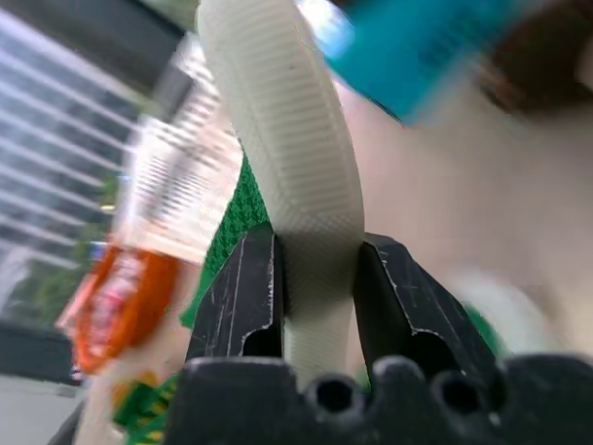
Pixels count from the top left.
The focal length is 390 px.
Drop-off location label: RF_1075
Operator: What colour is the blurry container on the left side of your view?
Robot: The container is orange.
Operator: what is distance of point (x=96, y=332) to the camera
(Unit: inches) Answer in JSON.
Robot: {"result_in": 18.7}
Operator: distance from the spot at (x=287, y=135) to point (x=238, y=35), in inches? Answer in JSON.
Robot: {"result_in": 0.9}
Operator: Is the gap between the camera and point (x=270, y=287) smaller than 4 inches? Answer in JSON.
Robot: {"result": true}
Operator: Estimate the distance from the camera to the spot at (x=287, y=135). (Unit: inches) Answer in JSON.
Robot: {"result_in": 3.1}
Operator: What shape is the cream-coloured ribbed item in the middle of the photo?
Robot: A long, slightly curved strip
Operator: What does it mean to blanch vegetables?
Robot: Boil briefly, then cool in ice water
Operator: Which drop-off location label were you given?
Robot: RF_1075
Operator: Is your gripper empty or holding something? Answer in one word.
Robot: Holding
